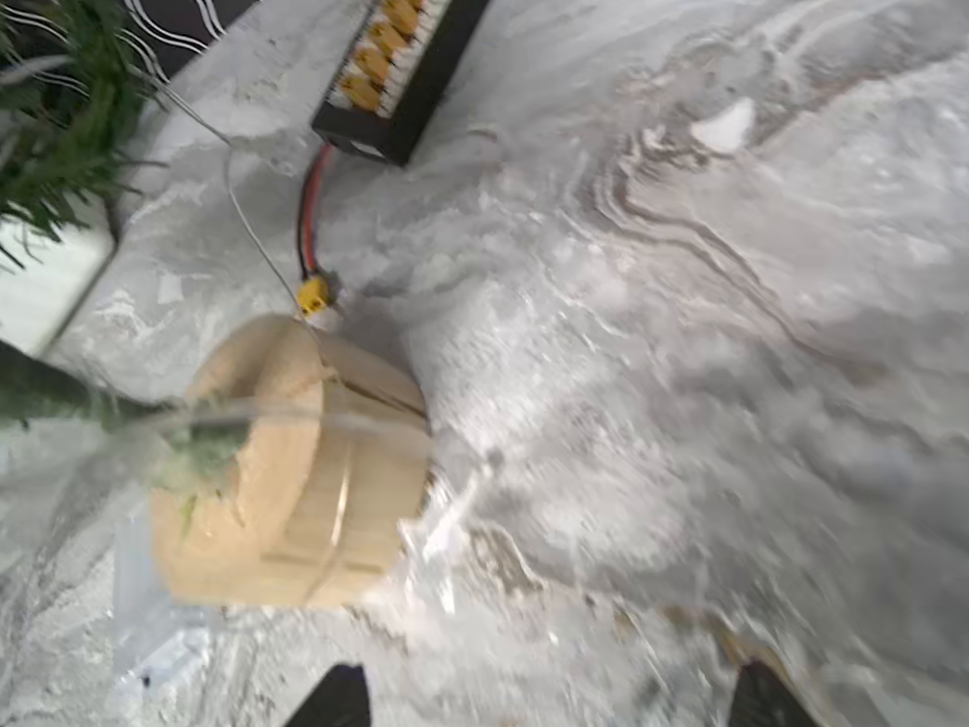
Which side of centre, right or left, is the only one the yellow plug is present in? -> Left.
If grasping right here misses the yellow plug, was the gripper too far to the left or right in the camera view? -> Right.
